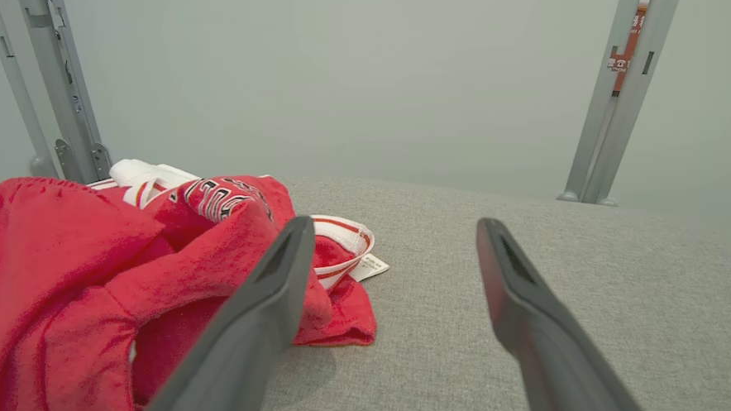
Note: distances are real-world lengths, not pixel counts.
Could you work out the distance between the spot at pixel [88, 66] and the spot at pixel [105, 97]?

6.3 centimetres

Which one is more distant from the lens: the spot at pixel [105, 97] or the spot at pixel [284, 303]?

the spot at pixel [105, 97]

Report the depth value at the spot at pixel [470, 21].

63.1 centimetres

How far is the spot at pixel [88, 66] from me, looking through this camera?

79.8 centimetres

